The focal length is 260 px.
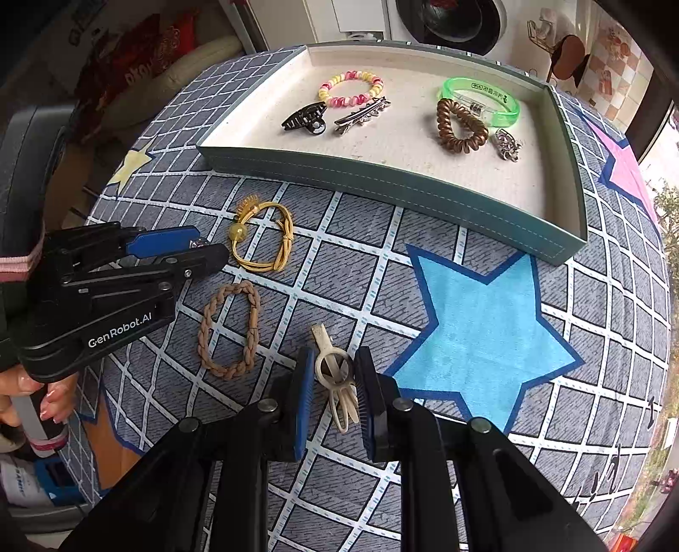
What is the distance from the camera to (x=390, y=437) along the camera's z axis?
0.215 feet

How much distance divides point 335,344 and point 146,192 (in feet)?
0.912

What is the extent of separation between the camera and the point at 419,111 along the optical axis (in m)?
0.179

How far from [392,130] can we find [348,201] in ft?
0.252

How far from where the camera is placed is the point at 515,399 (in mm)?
110

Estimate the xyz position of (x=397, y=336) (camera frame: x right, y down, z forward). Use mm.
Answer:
(35, 25, 135)

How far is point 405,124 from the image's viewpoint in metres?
0.176

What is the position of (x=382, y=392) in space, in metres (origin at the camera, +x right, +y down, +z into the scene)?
(0.017, 0.034, 0.082)

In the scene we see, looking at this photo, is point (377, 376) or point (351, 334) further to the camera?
point (351, 334)

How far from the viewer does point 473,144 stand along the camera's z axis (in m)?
0.141

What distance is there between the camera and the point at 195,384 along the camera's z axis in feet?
0.488

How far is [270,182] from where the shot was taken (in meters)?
0.186

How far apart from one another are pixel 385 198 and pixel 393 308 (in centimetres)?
7.0

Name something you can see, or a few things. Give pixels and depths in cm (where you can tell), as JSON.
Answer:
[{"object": "ring", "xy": [322, 339]}, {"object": "blue star", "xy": [480, 322], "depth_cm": 12.8}, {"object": "braided tan hair tie", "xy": [228, 331]}]

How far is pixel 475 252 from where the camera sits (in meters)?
0.140

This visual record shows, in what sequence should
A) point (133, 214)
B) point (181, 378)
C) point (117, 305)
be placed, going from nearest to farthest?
point (117, 305) < point (181, 378) < point (133, 214)

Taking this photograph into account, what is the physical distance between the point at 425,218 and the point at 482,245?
0.133 ft

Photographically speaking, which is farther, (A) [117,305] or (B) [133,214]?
(B) [133,214]
